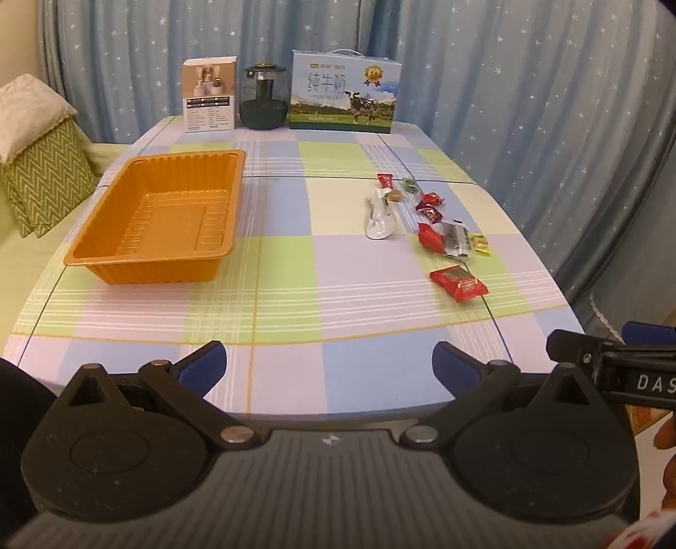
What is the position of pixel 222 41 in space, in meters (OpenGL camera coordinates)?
(-0.367, 0.775, -0.830)

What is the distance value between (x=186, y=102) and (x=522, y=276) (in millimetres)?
813

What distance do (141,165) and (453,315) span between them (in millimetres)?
536

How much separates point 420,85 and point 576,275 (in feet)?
3.679

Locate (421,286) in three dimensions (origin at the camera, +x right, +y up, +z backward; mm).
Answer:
(118, -24, -395)

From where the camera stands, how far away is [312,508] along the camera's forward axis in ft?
0.133

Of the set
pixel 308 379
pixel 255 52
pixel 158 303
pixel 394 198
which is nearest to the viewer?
pixel 308 379

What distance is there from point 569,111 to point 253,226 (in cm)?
114.9

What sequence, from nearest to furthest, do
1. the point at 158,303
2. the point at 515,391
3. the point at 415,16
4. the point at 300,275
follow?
the point at 515,391, the point at 158,303, the point at 300,275, the point at 415,16

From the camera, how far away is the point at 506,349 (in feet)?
1.082

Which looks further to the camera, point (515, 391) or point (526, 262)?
point (526, 262)

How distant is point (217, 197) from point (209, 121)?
0.344 m

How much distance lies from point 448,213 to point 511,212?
858mm

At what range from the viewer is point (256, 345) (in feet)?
1.013

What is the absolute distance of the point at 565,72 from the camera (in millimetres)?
694

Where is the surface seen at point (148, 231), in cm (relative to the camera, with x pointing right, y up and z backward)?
(-27.2, 5.3, -41.4)

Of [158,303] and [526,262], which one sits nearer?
[158,303]

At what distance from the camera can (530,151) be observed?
0.961 metres

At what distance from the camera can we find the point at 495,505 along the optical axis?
3.6 cm

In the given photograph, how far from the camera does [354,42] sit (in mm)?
750

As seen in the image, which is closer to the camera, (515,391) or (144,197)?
(515,391)

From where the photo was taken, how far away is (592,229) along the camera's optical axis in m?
0.978

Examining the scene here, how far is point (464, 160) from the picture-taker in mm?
1009
